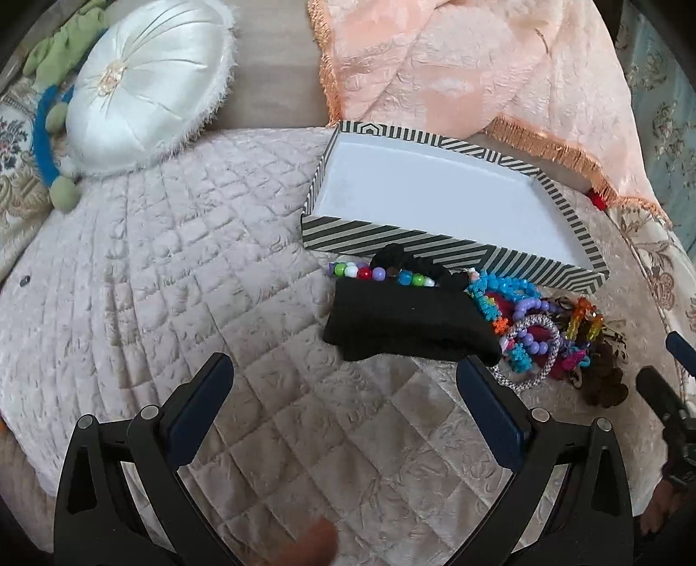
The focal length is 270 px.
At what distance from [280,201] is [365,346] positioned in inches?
6.99

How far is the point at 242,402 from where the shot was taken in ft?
0.45

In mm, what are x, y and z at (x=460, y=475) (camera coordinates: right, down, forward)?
(67, 109, 115)

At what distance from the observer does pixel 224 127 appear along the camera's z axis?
0.44 metres

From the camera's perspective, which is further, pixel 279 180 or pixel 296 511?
pixel 279 180

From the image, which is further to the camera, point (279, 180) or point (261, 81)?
point (261, 81)

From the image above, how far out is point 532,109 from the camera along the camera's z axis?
30.8cm

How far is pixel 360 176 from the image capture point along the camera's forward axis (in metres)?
0.29

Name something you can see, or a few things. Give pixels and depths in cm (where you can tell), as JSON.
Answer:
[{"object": "peach fringed blanket", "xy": [470, 74], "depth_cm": 30.1}, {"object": "black cloth", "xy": [405, 322], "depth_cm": 14.8}, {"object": "striped black-and-white box", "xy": [418, 242], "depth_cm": 19.1}, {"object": "brown scrunchie", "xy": [605, 379]}, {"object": "round white cushion", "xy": [148, 83]}, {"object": "green-and-blue toy", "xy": [44, 145]}]

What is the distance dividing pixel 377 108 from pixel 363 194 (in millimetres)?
240

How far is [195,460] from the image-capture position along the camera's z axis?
11.0 cm

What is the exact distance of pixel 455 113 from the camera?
0.35 metres

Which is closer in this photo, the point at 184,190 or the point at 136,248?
the point at 136,248

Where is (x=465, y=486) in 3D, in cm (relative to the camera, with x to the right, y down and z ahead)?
(7.0, 11.6, 11.1)

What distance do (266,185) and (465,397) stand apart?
0.28 m

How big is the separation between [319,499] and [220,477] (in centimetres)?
5.5

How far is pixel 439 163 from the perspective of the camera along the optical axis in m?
0.33

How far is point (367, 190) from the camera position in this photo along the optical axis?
10.74 inches
